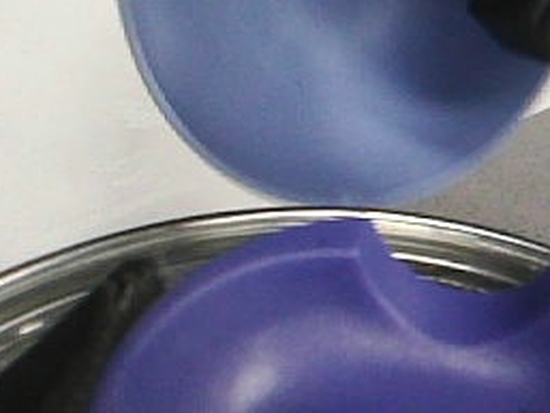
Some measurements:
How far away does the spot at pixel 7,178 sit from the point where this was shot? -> About 21.0in
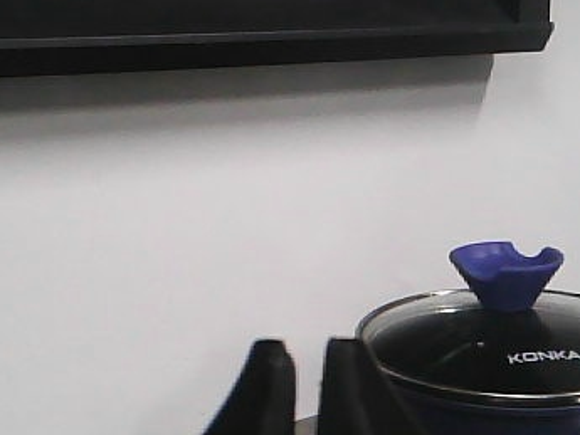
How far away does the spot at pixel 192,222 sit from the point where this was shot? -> About 25.0in
